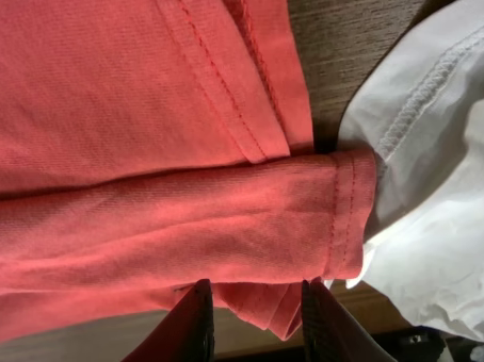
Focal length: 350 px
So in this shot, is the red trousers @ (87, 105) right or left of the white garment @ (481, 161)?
left
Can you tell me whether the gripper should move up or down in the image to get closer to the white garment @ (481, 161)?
up
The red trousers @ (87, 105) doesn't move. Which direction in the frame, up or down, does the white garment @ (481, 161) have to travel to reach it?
up
